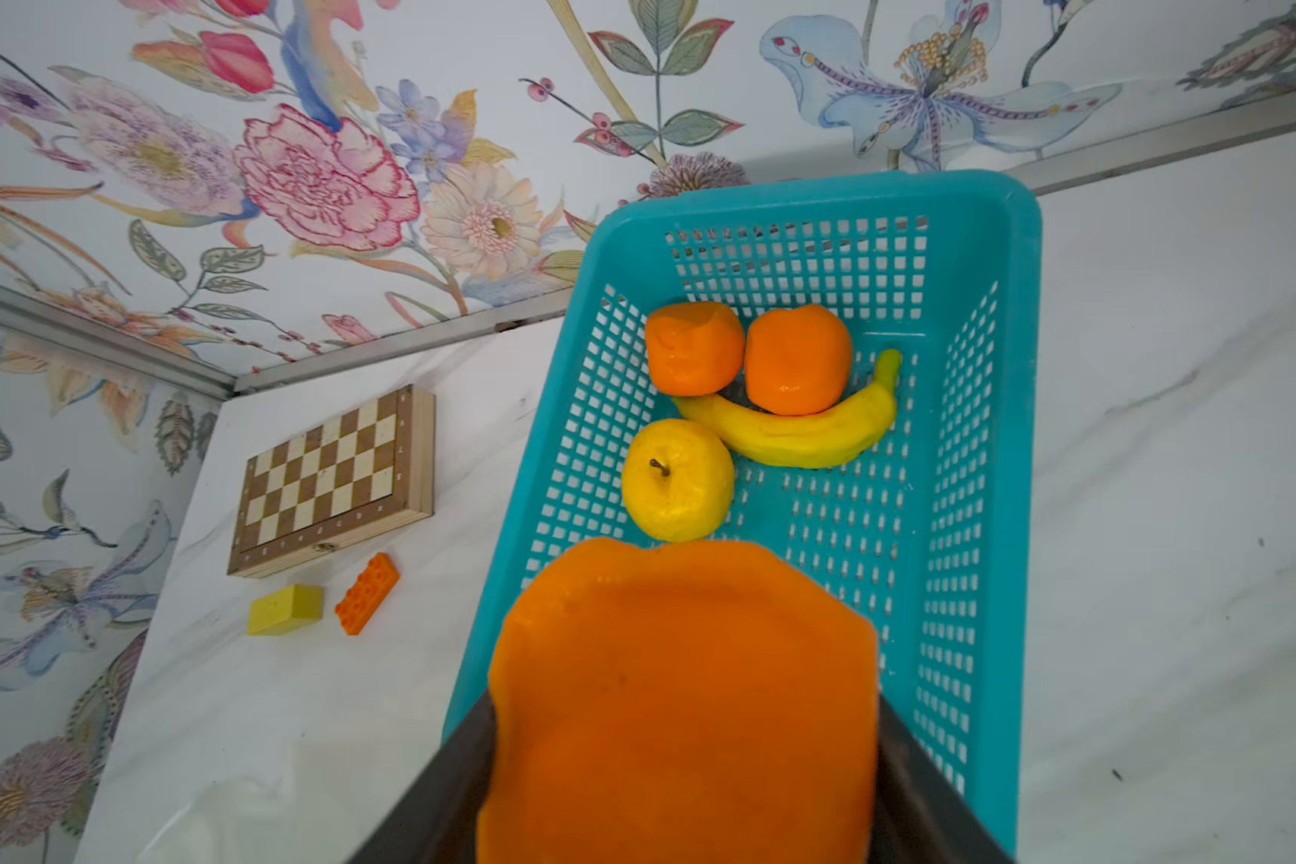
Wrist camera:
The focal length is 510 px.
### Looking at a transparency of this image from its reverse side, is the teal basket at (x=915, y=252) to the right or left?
Left.

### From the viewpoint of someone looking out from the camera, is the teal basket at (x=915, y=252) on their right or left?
Right.

